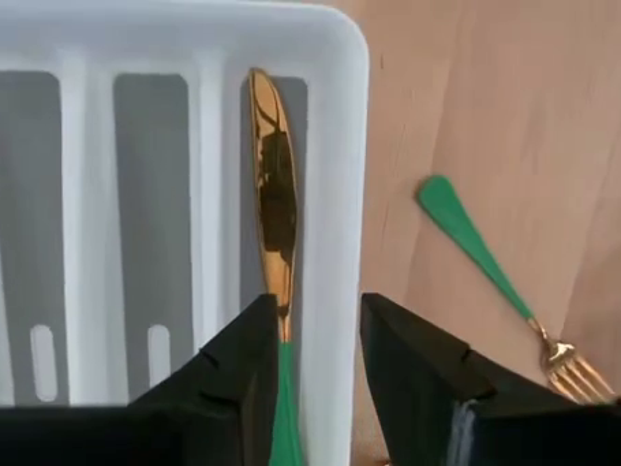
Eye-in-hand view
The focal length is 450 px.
Teleop question: on the wrist feed, do I drive up or down to aim at the white tray at (345, 164)?
Answer: up
To aim at the gold-bladed knife at (275, 164), where should the TCP go, across and up or down?
Answer: 1.3 centimeters left, then 1.7 centimeters up
The fork at (482, 253) - right of the hand or not? (yes/no)
Answer: yes
left or right to line up w/ the white tray at (345, 164)?
Answer: right
